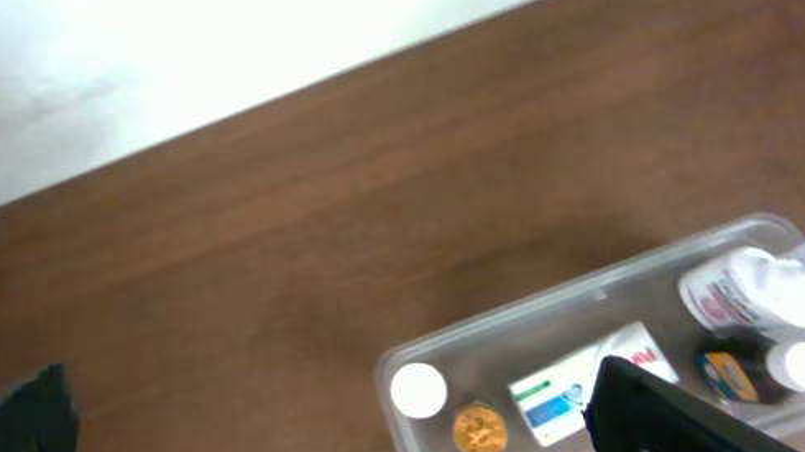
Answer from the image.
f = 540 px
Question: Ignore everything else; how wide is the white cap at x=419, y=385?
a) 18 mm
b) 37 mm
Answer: b

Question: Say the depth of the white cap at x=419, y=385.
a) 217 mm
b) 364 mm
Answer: b

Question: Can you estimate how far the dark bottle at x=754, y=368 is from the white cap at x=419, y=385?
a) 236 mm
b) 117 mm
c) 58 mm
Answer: a

